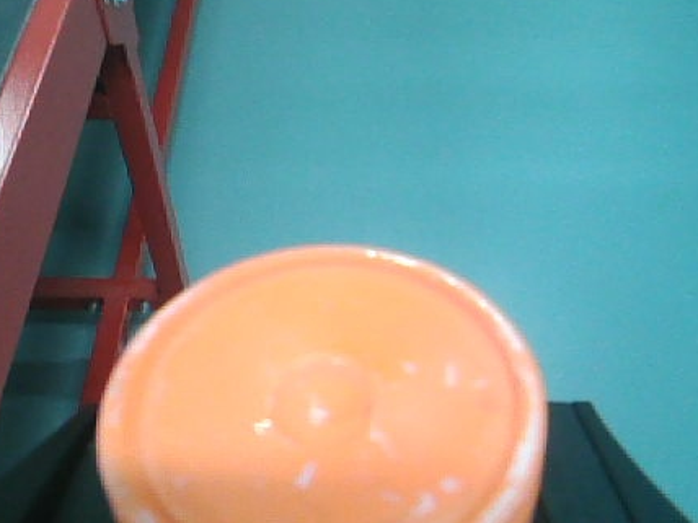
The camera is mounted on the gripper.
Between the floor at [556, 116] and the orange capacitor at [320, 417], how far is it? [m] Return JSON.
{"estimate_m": 1.76}
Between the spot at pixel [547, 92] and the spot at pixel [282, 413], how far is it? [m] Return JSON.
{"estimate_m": 1.82}
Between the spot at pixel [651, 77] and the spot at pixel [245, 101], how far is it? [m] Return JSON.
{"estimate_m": 0.92}
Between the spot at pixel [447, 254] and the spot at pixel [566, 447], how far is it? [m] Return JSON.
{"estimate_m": 1.41}
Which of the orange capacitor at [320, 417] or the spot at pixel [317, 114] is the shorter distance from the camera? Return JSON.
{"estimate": "orange capacitor at [320, 417]"}
